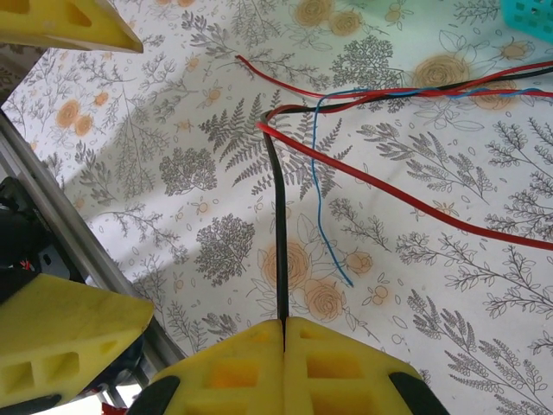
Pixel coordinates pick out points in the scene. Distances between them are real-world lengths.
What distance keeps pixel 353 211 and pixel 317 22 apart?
19.7cm

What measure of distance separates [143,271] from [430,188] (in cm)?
26.1

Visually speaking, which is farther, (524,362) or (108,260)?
(108,260)

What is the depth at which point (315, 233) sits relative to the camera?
0.268 metres

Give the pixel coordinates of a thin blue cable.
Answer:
(320, 199)

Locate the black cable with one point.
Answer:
(281,233)

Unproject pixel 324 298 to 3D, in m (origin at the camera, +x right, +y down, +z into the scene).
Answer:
(0.034, 0.068, 0.251)

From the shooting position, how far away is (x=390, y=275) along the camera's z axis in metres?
0.239

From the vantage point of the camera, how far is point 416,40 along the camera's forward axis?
284 mm

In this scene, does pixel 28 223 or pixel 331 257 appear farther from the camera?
pixel 28 223

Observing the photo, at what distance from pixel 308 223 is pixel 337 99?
11.3 cm

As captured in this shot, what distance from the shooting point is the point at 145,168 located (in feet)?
1.162

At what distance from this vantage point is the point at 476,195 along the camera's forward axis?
0.234 m

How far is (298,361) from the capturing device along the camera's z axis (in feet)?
0.224

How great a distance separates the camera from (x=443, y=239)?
23.4cm

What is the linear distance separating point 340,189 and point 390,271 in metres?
0.073

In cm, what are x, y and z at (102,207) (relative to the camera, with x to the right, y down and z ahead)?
(-19.0, 0.1, 36.1)

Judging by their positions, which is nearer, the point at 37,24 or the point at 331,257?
the point at 37,24

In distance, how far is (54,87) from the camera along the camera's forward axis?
1.508ft
